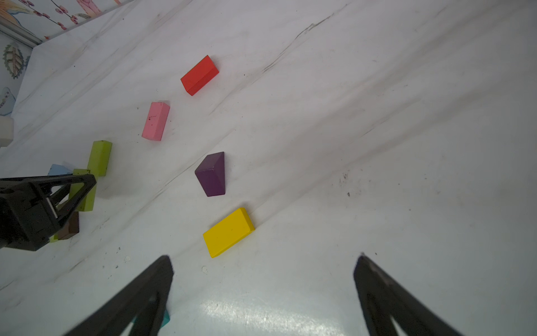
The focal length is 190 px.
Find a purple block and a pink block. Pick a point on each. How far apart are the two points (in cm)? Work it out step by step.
Purple block: pixel (209, 170), depth: about 24.1 cm
Pink block: pixel (157, 116), depth: about 31.3 cm
Gap in the image plane: about 13.4 cm
Depth gap = 31.3 - 24.1 = 7.2 cm
Distance = sqrt(gap in the image plane^2 + depth gap^2) = sqrt(13.4^2 + 7.2^2) = 15.2 cm
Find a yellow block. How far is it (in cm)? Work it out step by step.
Pixel: (224, 235)
Opposite edges: (207, 246), (249, 217)
Size in the image = sqrt((249 - 207)^2 + (246 - 217)^2) = 51 px
Real size: about 6.3 cm
Depth = focal length * real size / size in the image = 190 * 6.3 / 51 = 23.5 cm
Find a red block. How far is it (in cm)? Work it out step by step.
Pixel: (204, 71)
Opposite edges: (185, 88), (213, 63)
Size in the image = sqrt((213 - 185)^2 + (88 - 63)^2) = 38 px
Real size: about 6.0 cm
Depth = focal length * real size / size in the image = 190 * 6.0 / 38 = 30.0 cm
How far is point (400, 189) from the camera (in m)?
0.20
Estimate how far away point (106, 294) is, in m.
0.28
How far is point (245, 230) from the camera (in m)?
0.22
